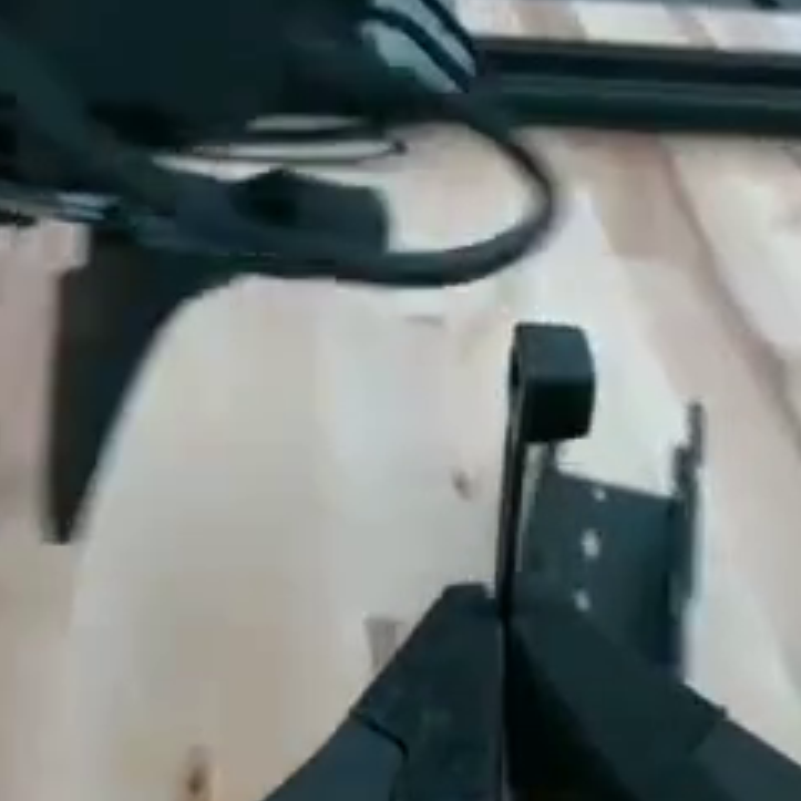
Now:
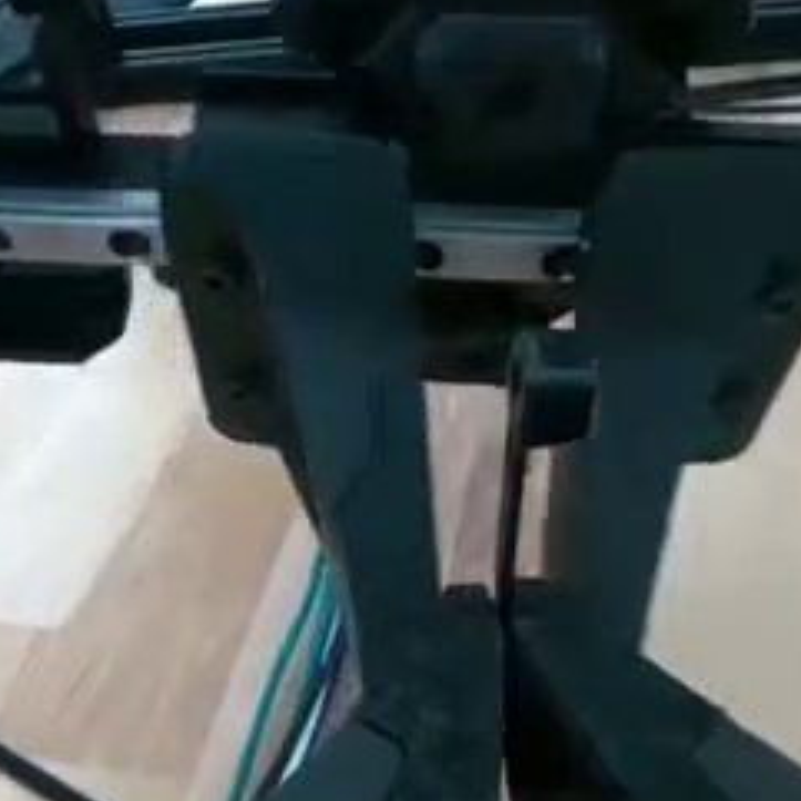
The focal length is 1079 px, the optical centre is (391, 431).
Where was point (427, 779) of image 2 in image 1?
on the gripper
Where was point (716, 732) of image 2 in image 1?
on the gripper
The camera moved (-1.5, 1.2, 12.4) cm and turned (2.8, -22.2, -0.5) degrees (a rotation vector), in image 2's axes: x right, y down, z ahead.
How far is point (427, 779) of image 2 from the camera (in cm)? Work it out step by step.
Match in image 1: it moves with the camera, so can't triangulate
Depth: about 6.5 cm
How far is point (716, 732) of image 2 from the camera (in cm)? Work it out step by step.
Match in image 1: it moves with the camera, so can't triangulate
Depth: about 7.2 cm
